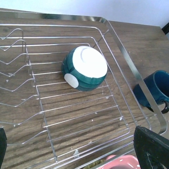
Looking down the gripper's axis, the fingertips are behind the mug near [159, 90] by 24 cm.
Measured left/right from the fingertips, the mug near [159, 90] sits 23 cm to the right.
